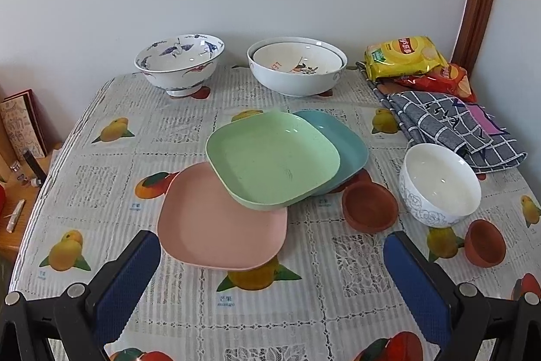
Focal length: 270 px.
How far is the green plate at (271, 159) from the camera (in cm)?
34.1
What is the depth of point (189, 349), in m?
0.201
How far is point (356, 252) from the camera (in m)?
0.285
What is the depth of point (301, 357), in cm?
20.1
